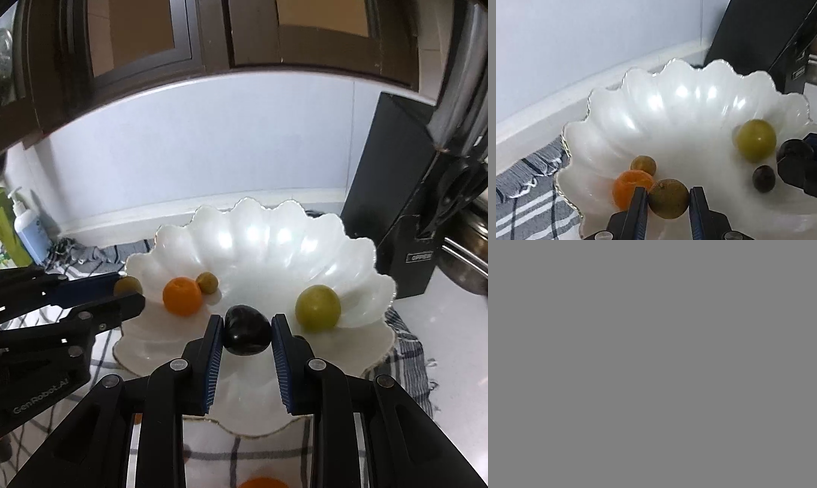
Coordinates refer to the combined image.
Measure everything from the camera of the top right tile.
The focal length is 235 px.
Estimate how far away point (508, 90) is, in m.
0.239
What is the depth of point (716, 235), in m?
0.080
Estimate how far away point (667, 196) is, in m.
0.112
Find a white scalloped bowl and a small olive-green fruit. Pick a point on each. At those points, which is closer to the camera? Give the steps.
White scalloped bowl: at (697, 104), depth ≈ 31.2 cm
Small olive-green fruit: at (669, 199), depth ≈ 11.2 cm
Comparison: 11.2 < 31.2
Closer: small olive-green fruit
